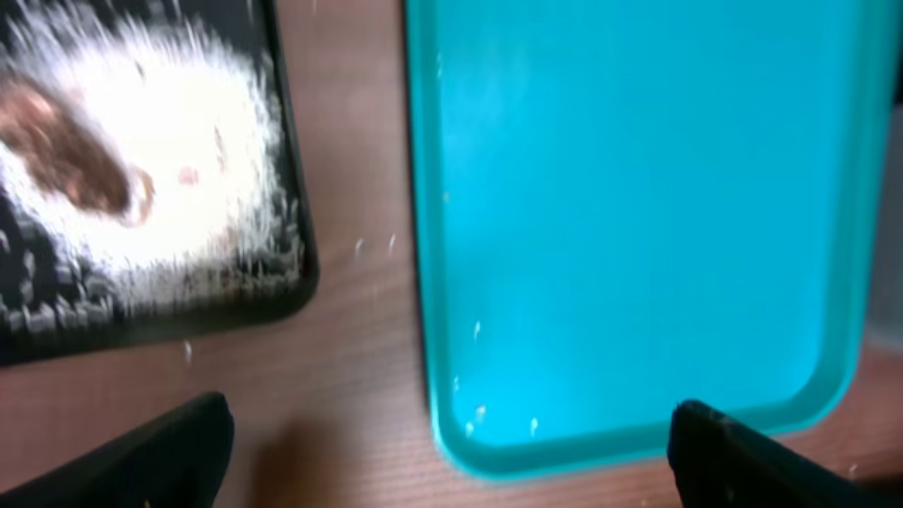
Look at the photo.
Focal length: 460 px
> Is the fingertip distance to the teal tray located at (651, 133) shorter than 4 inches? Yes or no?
No.
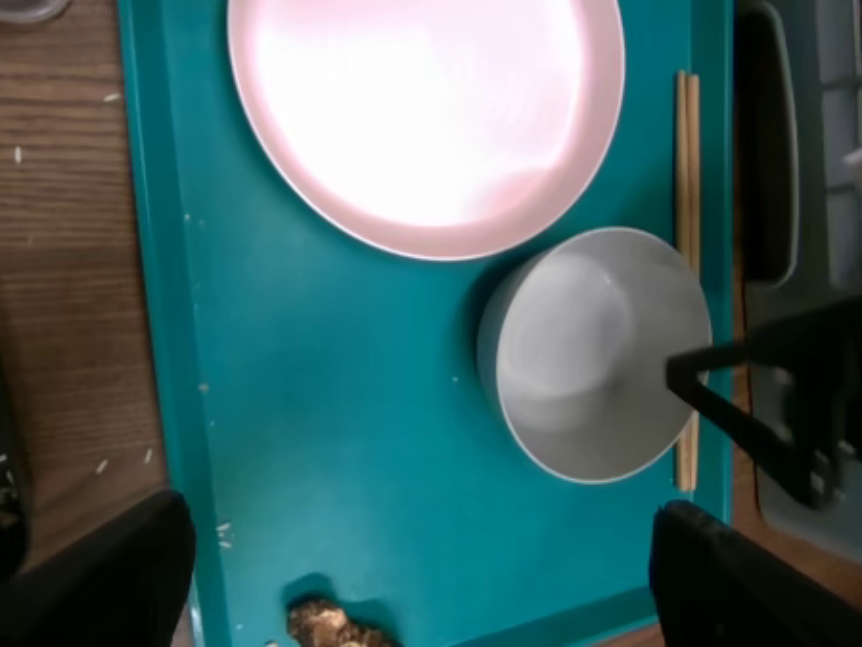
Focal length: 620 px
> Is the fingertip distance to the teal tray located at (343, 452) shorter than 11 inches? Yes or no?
Yes.
